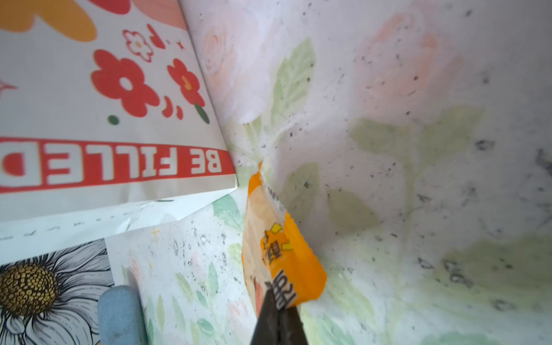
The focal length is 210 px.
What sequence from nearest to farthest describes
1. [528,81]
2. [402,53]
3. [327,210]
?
[528,81] → [402,53] → [327,210]

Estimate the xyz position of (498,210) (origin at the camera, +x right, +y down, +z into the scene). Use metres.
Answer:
(0.090, 0.014, 0.084)

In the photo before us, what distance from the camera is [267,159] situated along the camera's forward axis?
6.27 inches

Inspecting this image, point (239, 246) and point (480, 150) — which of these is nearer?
point (480, 150)

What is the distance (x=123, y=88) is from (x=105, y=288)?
0.60m

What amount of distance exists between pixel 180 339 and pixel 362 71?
0.36 meters

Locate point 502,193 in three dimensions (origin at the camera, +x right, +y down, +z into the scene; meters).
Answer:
(0.091, 0.008, 0.083)

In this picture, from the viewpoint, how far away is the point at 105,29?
0.12m

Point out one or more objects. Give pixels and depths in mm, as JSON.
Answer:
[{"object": "glossy orange packet", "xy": [276, 241], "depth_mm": 96}]

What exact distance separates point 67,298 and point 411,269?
2.216 ft

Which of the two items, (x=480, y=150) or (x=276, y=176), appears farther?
(x=276, y=176)

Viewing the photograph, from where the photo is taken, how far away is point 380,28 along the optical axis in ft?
0.35

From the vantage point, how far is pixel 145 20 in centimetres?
15.6

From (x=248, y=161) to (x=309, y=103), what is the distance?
2.62 inches

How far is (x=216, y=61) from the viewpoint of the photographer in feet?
0.61

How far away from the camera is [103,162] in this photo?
0.11 meters

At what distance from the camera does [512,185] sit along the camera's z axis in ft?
0.27

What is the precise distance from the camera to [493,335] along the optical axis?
87 millimetres
